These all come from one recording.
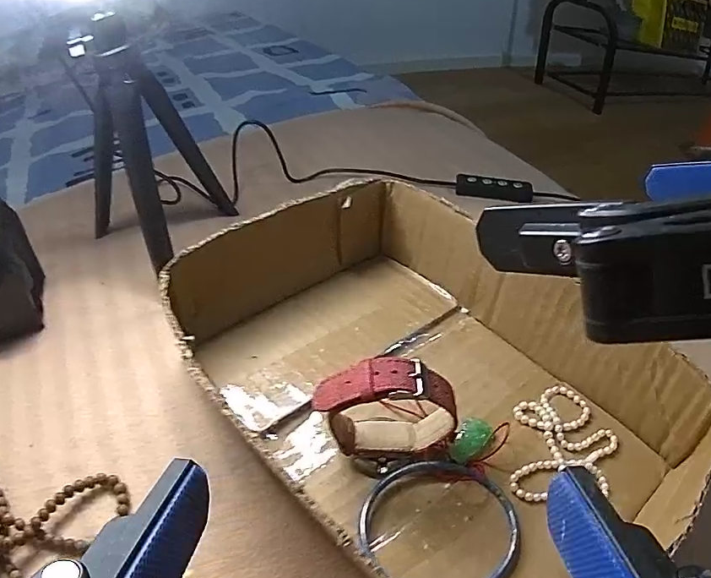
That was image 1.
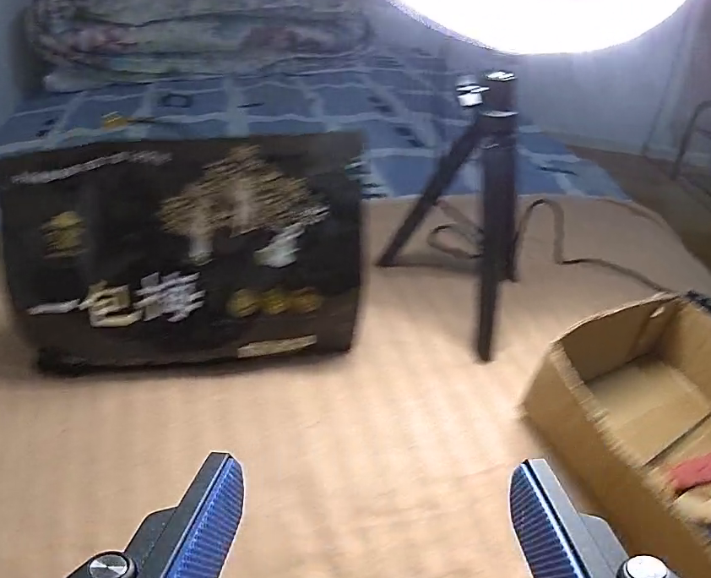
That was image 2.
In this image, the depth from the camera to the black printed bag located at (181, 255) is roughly 0.308 m.
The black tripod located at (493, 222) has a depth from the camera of 0.357 m.
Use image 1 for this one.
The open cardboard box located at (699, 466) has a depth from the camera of 0.184 m.
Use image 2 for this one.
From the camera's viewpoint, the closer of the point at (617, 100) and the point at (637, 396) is the point at (637, 396).
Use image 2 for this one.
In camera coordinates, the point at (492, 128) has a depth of 0.337 m.
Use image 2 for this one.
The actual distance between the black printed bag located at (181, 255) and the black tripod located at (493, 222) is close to 0.211 m.
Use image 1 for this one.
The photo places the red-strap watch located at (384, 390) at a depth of 0.210 m.
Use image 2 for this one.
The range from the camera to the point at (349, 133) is 0.300 m.
